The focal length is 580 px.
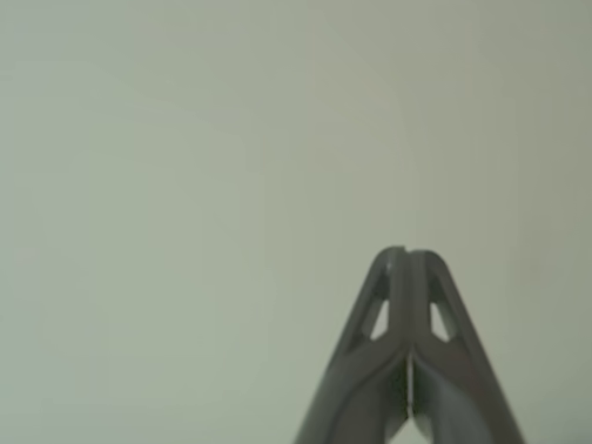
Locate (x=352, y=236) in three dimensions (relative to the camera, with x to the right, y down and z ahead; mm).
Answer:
(72, 19, 713)

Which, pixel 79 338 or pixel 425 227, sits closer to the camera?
pixel 425 227

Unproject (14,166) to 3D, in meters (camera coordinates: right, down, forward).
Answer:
(-0.304, -0.061, 0.681)

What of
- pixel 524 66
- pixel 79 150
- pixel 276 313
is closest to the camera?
pixel 524 66

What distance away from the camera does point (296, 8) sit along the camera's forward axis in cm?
59.4

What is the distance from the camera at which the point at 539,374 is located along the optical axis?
31.65 inches

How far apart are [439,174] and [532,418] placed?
1.464ft

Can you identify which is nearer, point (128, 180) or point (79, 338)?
point (128, 180)

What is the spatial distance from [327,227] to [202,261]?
0.522 feet

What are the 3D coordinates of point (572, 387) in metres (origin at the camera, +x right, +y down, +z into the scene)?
(0.415, 0.251, 0.813)

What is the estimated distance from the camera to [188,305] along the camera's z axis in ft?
2.508

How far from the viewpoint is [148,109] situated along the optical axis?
649 millimetres

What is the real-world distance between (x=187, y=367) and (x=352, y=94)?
0.434m

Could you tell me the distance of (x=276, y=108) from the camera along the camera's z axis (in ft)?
2.114

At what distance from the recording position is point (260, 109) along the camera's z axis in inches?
25.45

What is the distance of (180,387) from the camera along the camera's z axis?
826 millimetres

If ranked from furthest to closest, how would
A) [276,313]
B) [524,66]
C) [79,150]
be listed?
[276,313] > [79,150] > [524,66]

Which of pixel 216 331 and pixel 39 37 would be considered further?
pixel 216 331

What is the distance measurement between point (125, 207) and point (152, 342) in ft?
0.644

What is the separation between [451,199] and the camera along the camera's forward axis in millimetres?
680

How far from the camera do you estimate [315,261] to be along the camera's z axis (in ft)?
2.398

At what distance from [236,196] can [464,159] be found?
0.271m

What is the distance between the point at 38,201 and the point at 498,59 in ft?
1.770
